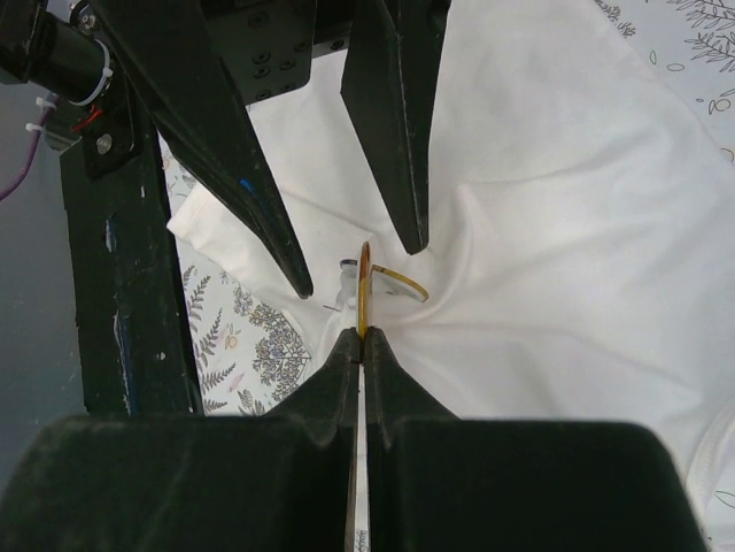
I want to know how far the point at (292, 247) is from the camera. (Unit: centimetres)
14.4
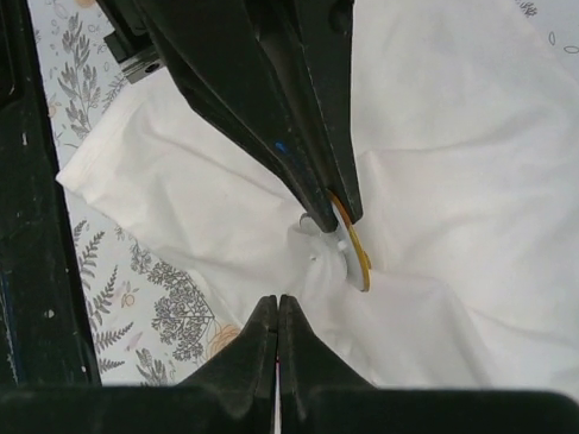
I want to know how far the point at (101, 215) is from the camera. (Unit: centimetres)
34.5
